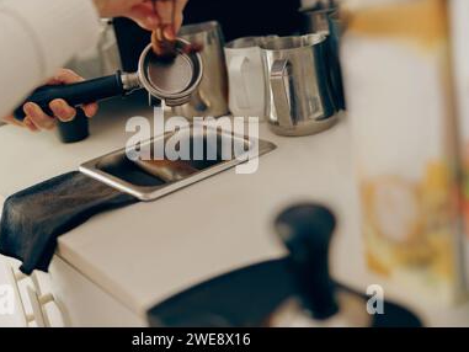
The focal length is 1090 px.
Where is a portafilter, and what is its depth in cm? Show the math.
Location: (147, 78)
Opposite edges: (16, 117), (201, 65)
Apparent span = √((201 − 16)² + (117 − 65)²) = 192 px
Real span ≈ 19.6 cm
Distance = focal length × real span ÷ apparent span = 1090 × 19.6 ÷ 192 = 111.3 cm
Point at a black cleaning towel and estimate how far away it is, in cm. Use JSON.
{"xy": [51, 216], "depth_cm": 103.8}
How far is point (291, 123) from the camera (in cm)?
111.8
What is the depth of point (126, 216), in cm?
101.4
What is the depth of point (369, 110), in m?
0.784
